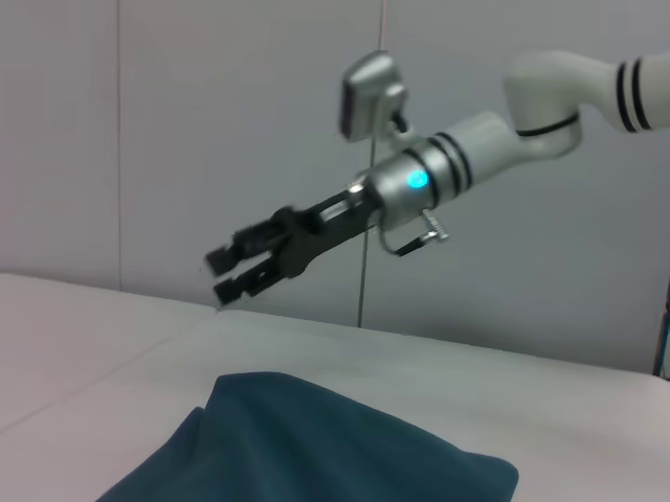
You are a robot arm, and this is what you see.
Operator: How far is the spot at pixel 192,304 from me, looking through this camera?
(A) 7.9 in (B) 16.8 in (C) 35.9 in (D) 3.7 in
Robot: C
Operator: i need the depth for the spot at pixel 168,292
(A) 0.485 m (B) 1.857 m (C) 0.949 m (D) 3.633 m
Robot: C
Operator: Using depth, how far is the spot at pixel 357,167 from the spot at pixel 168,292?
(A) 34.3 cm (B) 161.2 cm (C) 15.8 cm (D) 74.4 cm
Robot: A
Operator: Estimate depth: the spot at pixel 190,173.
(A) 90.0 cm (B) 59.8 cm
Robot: A
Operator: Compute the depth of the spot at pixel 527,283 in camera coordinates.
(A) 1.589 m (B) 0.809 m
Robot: B
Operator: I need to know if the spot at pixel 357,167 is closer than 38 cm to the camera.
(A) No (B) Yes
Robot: A
